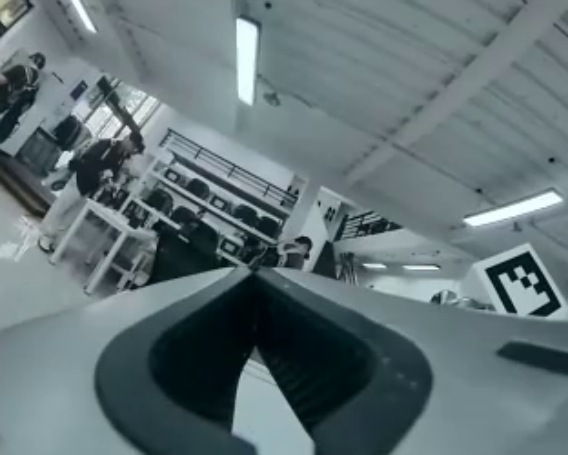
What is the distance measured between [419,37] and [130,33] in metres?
3.82

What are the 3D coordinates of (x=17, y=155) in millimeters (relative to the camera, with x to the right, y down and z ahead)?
(-5070, -965, 3762)

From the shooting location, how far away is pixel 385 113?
2.64 m

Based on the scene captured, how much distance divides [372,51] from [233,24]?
1.40 meters

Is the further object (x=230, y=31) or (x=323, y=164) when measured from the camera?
(x=323, y=164)

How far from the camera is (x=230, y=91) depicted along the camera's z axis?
340.0 cm

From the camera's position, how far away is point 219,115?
13.501 feet

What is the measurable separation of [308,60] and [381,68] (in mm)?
715

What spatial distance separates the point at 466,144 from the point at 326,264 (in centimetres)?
374.1

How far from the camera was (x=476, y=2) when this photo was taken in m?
1.17

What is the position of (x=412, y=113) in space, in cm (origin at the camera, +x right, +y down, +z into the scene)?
(130.7, -104.8, 245.9)

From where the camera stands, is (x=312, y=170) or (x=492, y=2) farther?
(x=312, y=170)

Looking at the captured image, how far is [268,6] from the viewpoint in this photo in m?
1.81

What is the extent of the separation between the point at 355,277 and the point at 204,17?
17.277ft

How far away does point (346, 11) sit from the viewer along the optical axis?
162.0 cm

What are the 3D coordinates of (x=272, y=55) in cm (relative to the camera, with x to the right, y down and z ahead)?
(-9.3, -173.8, 242.2)

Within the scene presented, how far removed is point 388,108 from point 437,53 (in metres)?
0.86

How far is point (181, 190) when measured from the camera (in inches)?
138.03

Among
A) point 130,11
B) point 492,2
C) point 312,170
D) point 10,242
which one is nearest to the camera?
point 492,2

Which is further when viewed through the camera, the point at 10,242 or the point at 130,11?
the point at 130,11

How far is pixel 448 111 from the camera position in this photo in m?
1.95

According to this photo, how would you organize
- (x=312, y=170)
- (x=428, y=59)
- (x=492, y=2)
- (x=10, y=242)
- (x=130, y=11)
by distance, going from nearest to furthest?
(x=492, y=2) → (x=428, y=59) → (x=10, y=242) → (x=130, y=11) → (x=312, y=170)

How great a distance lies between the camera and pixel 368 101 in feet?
8.35
